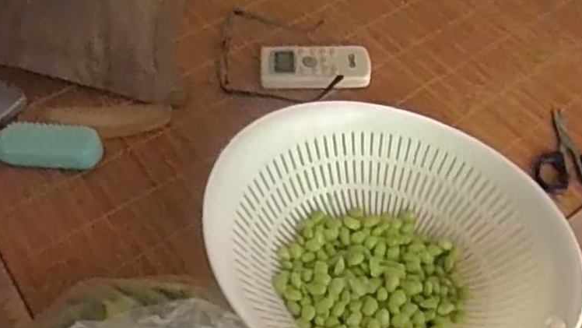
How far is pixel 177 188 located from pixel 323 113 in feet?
0.551

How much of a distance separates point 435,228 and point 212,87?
0.963 feet

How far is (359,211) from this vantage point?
22.30 inches

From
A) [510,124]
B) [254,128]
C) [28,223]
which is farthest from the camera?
[510,124]

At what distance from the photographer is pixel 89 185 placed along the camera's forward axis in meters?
0.600

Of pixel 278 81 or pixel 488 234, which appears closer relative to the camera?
pixel 488 234

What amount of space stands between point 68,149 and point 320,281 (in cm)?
28.9

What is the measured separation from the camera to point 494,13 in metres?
0.781

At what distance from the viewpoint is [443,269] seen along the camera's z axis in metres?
0.516

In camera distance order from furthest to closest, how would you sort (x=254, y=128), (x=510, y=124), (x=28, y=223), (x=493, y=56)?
(x=493, y=56), (x=510, y=124), (x=28, y=223), (x=254, y=128)

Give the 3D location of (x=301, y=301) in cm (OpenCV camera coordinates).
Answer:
(0.9, 11.1, 48.5)

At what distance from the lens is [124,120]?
2.139ft

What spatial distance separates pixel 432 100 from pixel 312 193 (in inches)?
8.23

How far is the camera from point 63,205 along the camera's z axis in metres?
0.583

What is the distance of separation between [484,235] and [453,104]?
0.201 meters

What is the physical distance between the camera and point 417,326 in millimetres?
476

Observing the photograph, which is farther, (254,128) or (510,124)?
(510,124)

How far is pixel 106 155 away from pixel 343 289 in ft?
0.943

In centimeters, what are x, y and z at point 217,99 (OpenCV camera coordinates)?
(-8.0, -7.1, 66.9)

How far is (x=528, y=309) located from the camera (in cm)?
44.7

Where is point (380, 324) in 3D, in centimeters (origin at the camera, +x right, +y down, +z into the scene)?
(7.0, 12.7, 47.2)

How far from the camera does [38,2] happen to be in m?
0.694

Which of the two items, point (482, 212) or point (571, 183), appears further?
point (571, 183)
